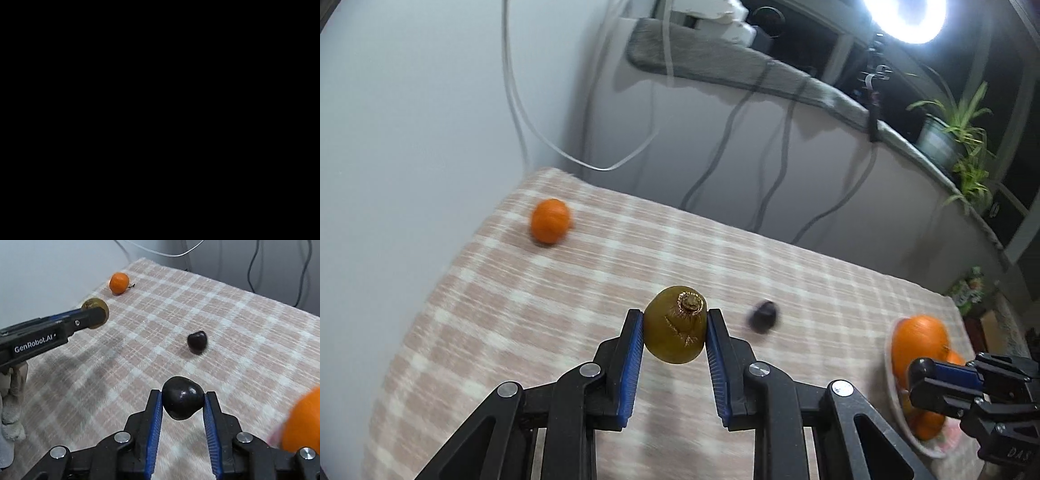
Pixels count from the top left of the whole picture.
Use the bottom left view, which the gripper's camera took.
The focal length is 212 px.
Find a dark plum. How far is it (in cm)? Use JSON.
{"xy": [182, 397], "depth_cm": 11.2}
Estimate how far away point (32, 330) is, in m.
0.13
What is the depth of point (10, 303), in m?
0.26
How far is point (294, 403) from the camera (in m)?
0.19
